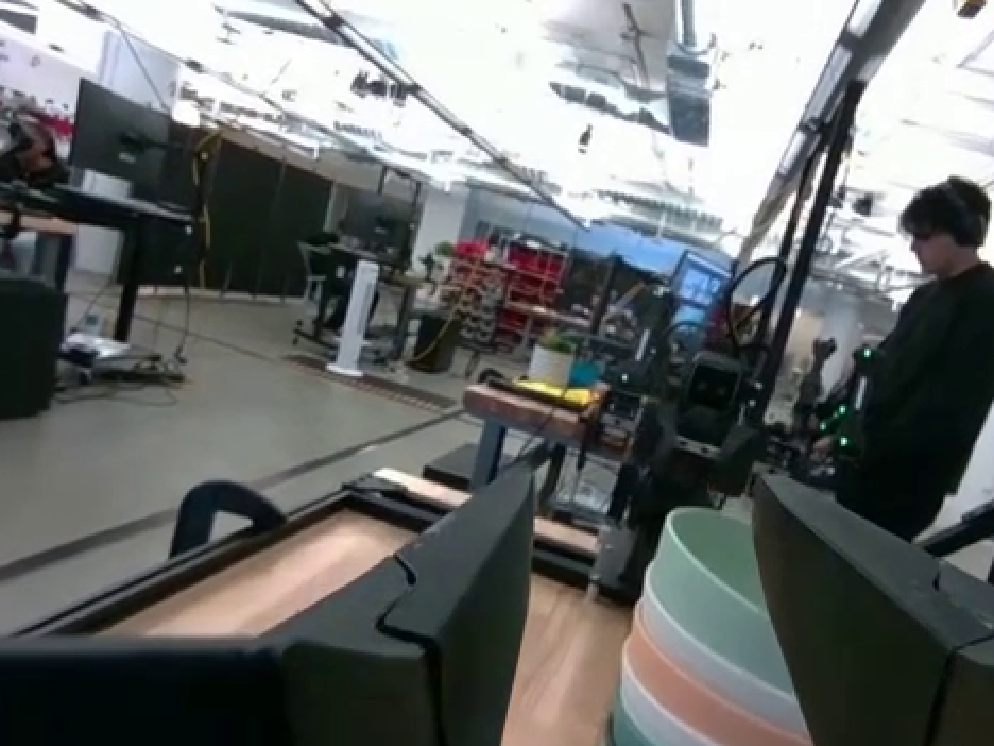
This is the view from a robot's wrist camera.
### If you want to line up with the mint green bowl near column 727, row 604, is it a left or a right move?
right

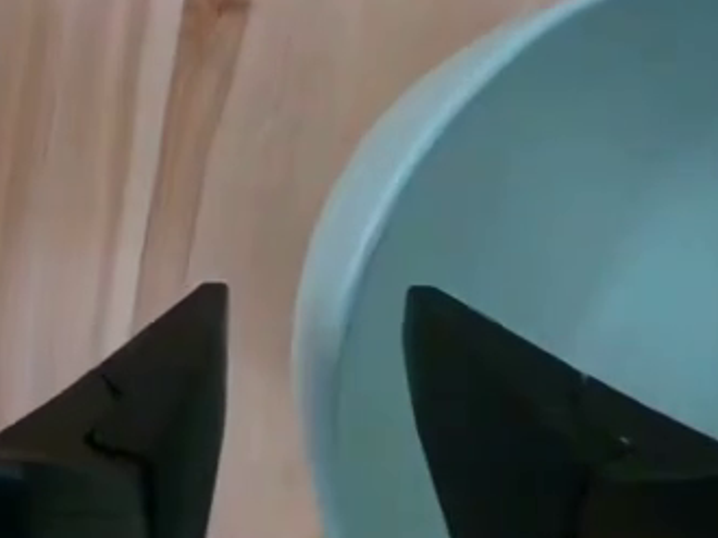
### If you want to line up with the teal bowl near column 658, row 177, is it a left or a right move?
right

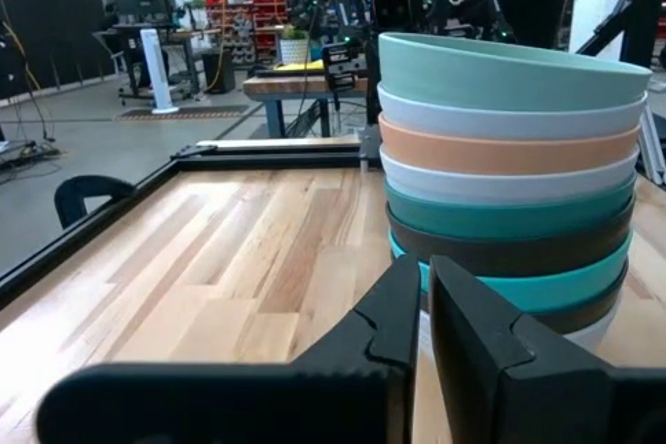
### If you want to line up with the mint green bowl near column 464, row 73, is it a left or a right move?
right

